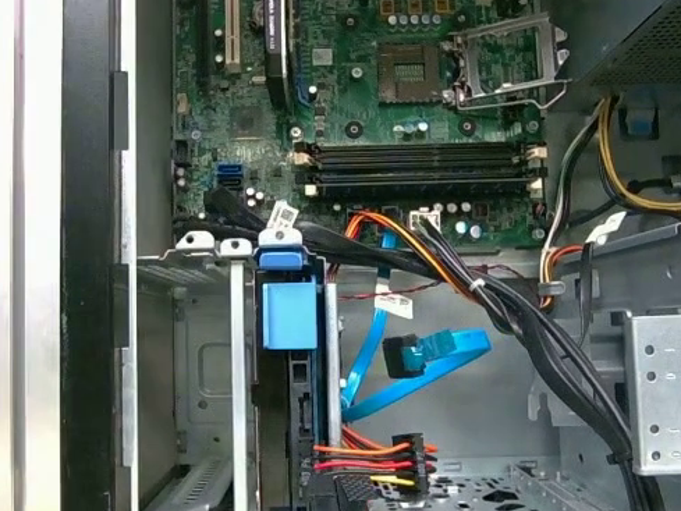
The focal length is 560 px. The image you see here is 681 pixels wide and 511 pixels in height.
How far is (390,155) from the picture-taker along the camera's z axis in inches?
14.42

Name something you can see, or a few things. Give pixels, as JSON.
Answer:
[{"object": "red-and-yellow power cable", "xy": [373, 457]}]

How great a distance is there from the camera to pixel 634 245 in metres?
0.267

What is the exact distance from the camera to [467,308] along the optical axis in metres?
0.380

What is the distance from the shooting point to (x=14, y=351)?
14.26 inches

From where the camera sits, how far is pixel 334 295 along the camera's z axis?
231 mm

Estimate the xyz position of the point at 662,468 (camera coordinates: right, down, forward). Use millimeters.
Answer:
(122, 81, 212)

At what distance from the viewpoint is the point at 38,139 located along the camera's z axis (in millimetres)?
382

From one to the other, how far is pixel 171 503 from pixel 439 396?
0.631 feet

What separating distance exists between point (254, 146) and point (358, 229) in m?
0.096

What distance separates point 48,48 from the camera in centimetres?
39.1

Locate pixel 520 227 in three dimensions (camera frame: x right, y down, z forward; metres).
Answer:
(0.117, -0.018, 0.372)

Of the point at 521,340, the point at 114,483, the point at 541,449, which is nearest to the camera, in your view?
the point at 114,483

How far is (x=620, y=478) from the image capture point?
296mm

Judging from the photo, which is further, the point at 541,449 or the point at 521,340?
the point at 541,449

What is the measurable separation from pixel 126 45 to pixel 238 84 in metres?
0.161

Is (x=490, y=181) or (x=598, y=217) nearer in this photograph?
(x=490, y=181)

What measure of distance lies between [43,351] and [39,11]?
0.246 metres
